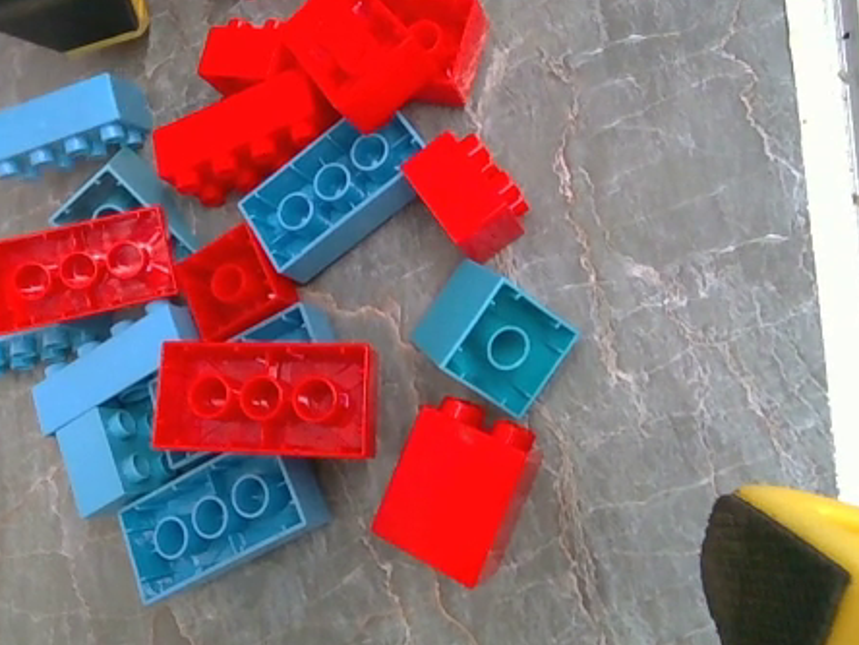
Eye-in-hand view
Is my end effector aligned on the light blue brick at (341, 186) inside 40mm?
Yep

Is the closest approach of the TCP's axis to the light blue lego at (486, 332) within 30mm?
Nope

Would the light blue brick at (341, 186) remain out ahead of the end effector after it moves 400mm forward?
Nope

how far in front of the tool tip is the light blue lego at (486, 332), along the approach
No need to be exact.
119mm

